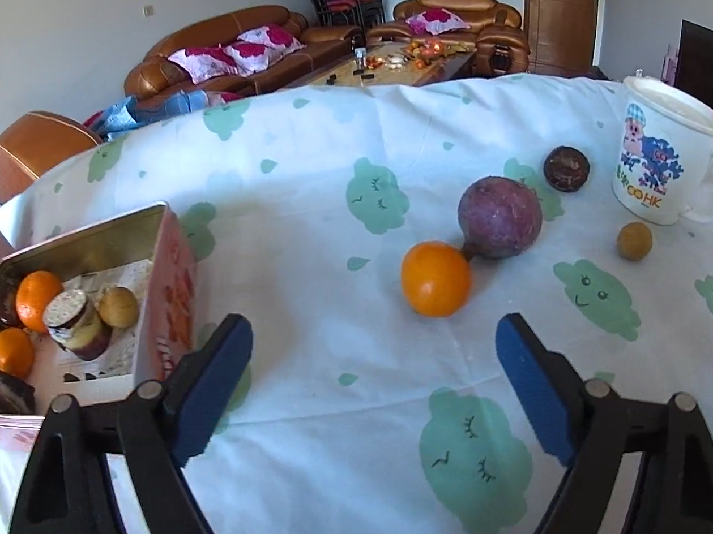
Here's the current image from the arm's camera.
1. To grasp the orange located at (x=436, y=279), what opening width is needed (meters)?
I'd put it at 0.036 meters.
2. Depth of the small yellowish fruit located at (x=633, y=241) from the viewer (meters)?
I'd estimate 0.182 meters.
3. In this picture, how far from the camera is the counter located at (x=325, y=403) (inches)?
Its depth is about 5.6 inches.
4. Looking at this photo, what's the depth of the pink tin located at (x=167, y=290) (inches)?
Approximately 6.3 inches.
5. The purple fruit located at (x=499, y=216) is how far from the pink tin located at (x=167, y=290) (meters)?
They're about 0.180 meters apart.
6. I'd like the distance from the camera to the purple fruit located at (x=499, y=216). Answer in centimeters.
17.5 centimeters.
